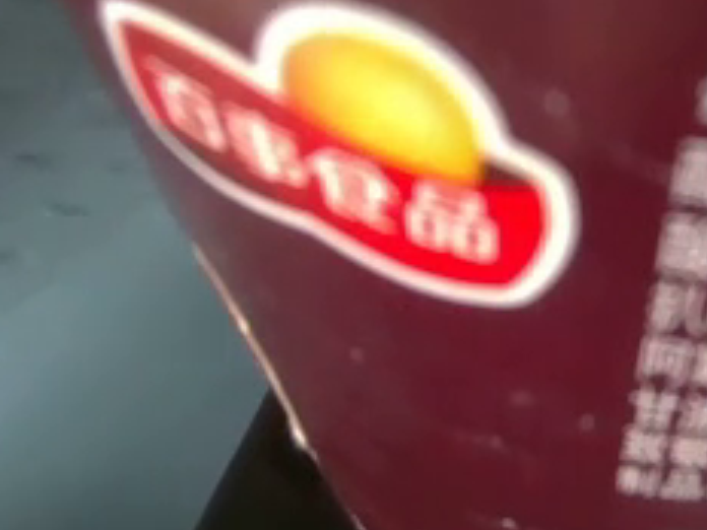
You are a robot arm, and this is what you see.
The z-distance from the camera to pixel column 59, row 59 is 12.4 inches.
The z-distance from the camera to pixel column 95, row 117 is 13.1 inches.
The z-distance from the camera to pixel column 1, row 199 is 12.8 inches.
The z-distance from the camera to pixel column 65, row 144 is 13.0 inches.
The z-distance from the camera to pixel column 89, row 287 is 14.3 inches.
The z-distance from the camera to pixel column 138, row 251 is 14.6 inches.
